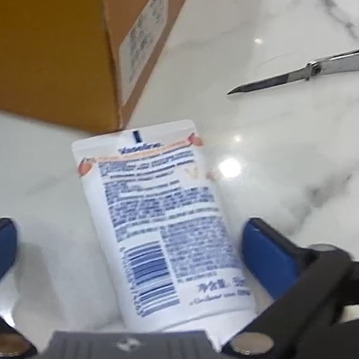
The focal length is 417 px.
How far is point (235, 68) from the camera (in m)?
0.22
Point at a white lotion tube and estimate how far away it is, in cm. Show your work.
Location: (166, 230)
Edges: (104, 255), (225, 218)
Apparent span = sqrt((225 - 104)^2 + (255 - 218)^2) = 127 px
Real span ≈ 4.5 cm
Depth = focal length * real span / apparent span = 417 * 4.5 / 127 = 14.8 cm
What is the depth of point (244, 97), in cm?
20.7
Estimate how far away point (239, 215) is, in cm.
16.5
